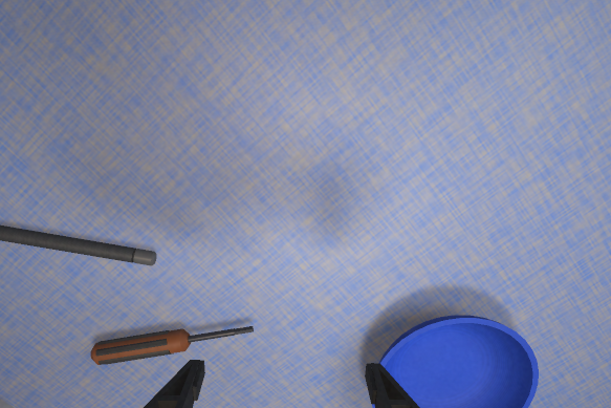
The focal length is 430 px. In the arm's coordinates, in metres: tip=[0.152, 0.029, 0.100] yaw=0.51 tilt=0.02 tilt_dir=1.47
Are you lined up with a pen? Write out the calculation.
Pen: pixel (57, 242)
Where the gripper would land: (285, 274)
Error right in the picture ≈ -0.112 m
Error up in the picture ≈ 0.019 m
Picture right, in the arm's axes = (cos(yaw), sin(yaw)) = (cos(0.51), sin(0.51)) = (0.873, 0.488)
Picture up, in the arm's axes = (-sin(yaw), cos(yaw)) = (-0.488, 0.873)
Move = error right · picture right + error up · picture up = -0.112 · (0.873, 0.488) + 0.019 · (-0.488, 0.873) = (-0.107, -0.038) m
New position = tip + move = (0.152, 0.029) + (-0.107, -0.038) = (0.045, -0.009) m
Distance to move = √((-0.107)² + (-0.038)²) = 0.114 m
Lined up (within 0.02 m)? 0.114 ≥ 0.02, so no
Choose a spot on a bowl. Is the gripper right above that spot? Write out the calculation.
Bowl: pixel (464, 376)
Where the gripper would land: (285, 274)
Error right in the picture ≈ 0.104 m
Error up in the picture ≈ -0.060 m
Picture right, in the arm's axes = (cos(yaw), sin(yaw)) = (cos(0.51), sin(0.51)) = (0.873, 0.488)
Picture up, in the arm's axes = (-sin(yaw), cos(yaw)) = (-0.488, 0.873)
Move = error right · picture right + error up · picture up = 0.104 · (0.873, 0.488) + (-0.060) · (-0.488, 0.873) = (0.120, -0.002) m
New position = tip + move = (0.152, 0.029) + (0.120, -0.002) = (0.272, 0.027) m
Distance to move = √(0.120² + (-0.002)²) = 0.120 m
Lined up (within 0.02 m)? 0.120 ≥ 0.02, so no
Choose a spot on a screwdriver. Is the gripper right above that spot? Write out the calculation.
Screwdriver: pixel (153, 344)
Where the gripper would land: (285, 274)
Error right in the picture ≈ -0.069 m
Error up in the picture ≈ -0.036 m
Picture right, in the arm's axes = (cos(yaw), sin(yaw)) = (cos(0.51), sin(0.51)) = (0.873, 0.488)
Picture up, in the arm's axes = (-sin(yaw), cos(yaw)) = (-0.488, 0.873)
Move = error right · picture right + error up · picture up = -0.069 · (0.873, 0.488) + (-0.036) · (-0.488, 0.873) = (-0.043, -0.065) m
New position = tip + move = (0.152, 0.029) + (-0.043, -0.065) = (0.109, -0.036) m
Distance to move = √((-0.043)² + (-0.065)²) = 0.078 m
Lined up (within 0.02 m)? 0.078 ≥ 0.02, so no
